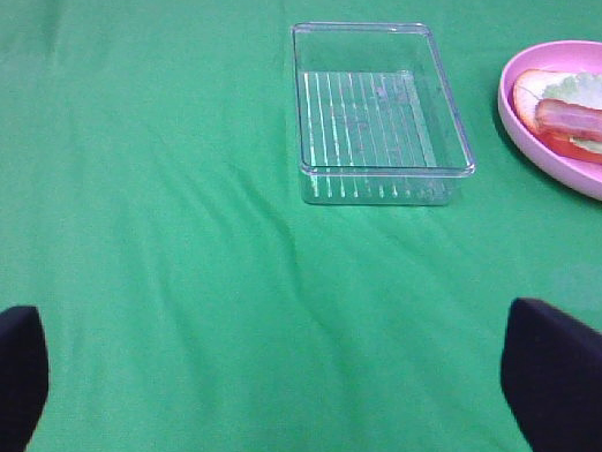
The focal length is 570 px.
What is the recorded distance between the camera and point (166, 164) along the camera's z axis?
0.481 m

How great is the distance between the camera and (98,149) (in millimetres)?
485

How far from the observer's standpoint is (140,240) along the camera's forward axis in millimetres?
433

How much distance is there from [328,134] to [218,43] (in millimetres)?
170

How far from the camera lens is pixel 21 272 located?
408mm

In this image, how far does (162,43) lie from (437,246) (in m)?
0.349

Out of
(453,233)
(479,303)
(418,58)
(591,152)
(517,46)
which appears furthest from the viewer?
(517,46)

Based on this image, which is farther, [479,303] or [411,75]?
[411,75]

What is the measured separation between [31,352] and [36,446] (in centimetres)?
27.3

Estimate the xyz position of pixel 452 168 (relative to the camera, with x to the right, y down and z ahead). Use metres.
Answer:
(0.117, -0.044, 0.444)

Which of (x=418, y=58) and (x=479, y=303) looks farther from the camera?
(x=418, y=58)

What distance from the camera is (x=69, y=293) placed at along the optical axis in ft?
1.317

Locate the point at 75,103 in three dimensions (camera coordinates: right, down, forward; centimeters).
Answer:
(-20.9, -11.4, 51.6)

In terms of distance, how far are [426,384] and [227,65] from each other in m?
0.358

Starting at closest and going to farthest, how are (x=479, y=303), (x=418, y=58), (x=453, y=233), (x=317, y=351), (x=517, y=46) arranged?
(x=317, y=351), (x=479, y=303), (x=453, y=233), (x=418, y=58), (x=517, y=46)

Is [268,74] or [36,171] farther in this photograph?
[268,74]

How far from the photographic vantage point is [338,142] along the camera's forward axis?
513mm

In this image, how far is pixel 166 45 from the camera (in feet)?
1.900

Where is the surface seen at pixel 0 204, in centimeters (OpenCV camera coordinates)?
(-23.7, -1.7, 44.1)

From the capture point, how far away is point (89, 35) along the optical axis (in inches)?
22.78

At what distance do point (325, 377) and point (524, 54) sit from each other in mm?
381

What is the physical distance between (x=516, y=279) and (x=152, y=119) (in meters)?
0.335

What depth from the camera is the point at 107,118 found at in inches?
20.01
